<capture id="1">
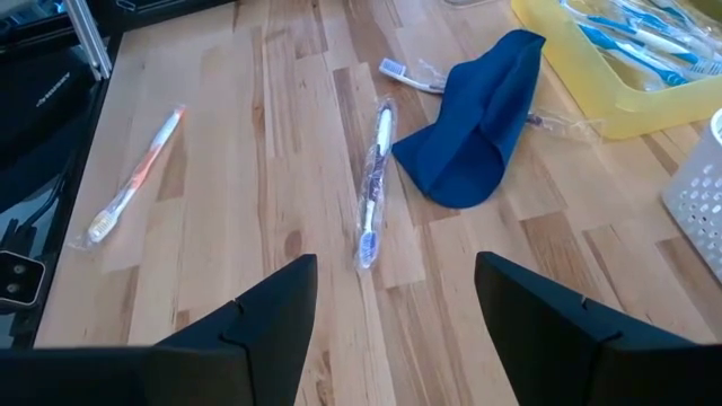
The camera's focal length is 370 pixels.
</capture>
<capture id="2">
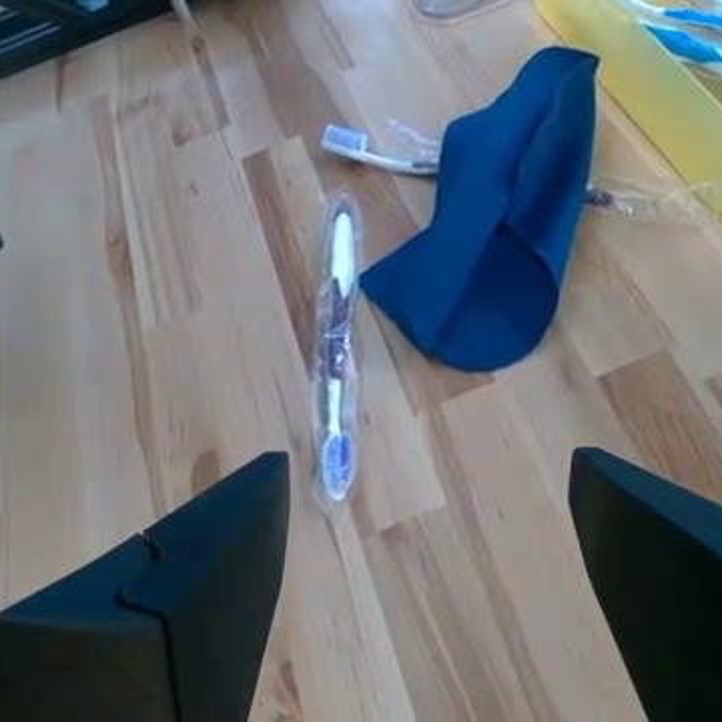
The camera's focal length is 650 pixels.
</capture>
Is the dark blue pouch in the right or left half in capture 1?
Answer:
Right.
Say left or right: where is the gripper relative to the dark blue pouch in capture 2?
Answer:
Left.
